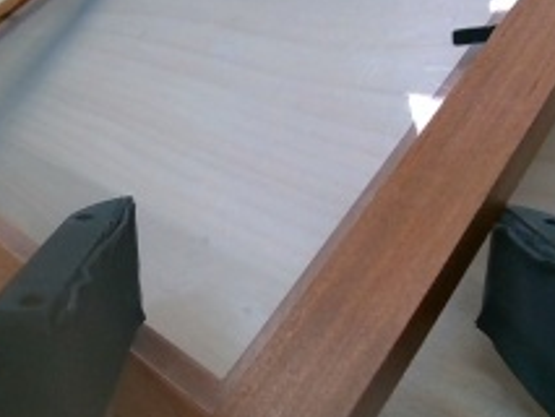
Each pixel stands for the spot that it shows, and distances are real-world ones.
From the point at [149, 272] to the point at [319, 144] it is 6.4 cm.
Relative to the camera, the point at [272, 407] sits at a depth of 7.3 cm.
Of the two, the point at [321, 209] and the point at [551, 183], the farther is the point at [321, 209].
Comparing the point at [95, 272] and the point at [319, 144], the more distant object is the point at [319, 144].
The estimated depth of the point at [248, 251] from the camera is 16.0 cm.
